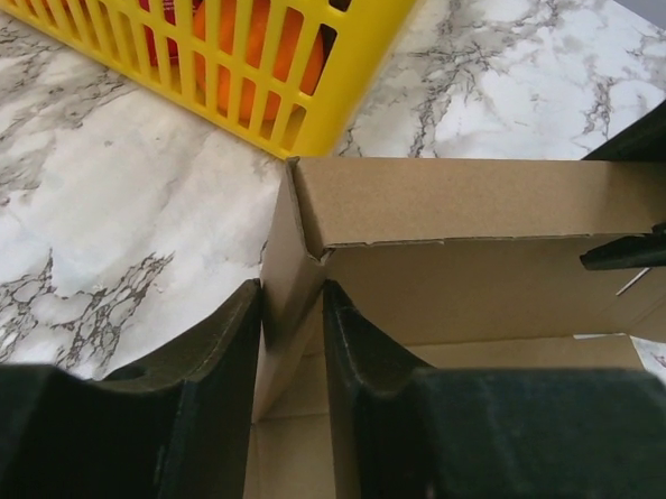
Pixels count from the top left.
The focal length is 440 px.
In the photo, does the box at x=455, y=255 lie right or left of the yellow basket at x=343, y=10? Right
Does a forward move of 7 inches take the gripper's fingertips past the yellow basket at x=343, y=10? Yes
